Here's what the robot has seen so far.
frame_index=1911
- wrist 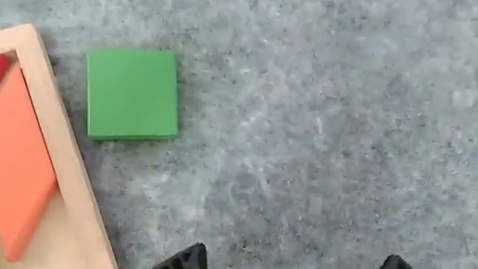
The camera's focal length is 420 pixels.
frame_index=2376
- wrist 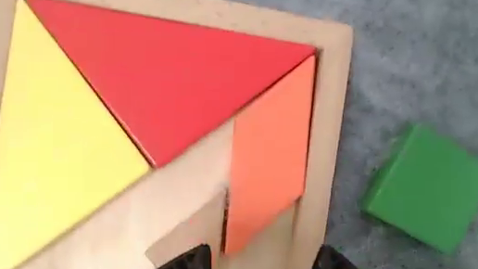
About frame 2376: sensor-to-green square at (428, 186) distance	150 millimeters
